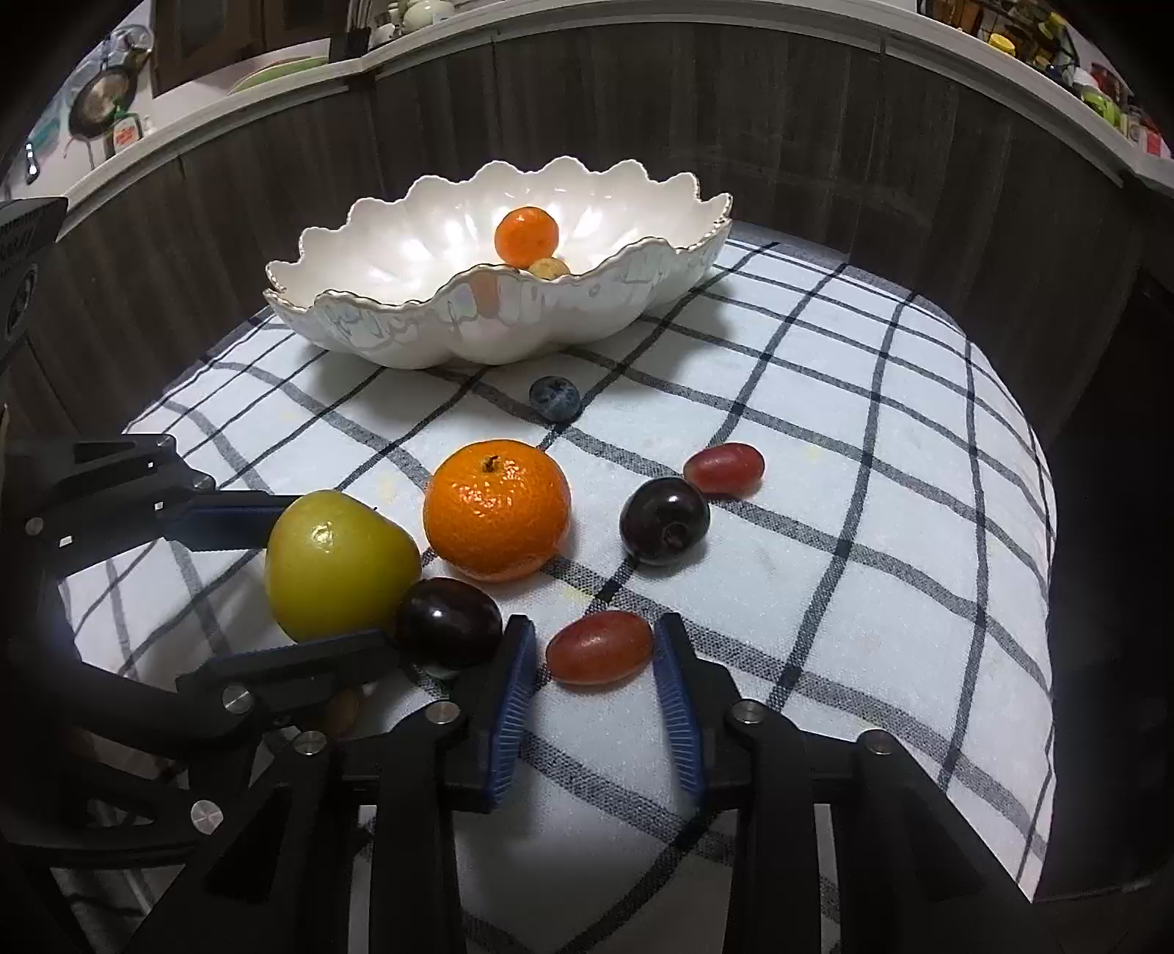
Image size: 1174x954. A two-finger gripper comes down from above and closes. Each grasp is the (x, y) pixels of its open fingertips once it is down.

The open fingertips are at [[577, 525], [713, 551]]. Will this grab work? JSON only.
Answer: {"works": false, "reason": "blocked"}

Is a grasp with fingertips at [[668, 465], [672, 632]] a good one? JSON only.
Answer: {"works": true}

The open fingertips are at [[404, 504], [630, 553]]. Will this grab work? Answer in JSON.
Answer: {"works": true}

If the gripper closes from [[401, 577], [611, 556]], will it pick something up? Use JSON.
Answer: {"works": false, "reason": "blocked"}

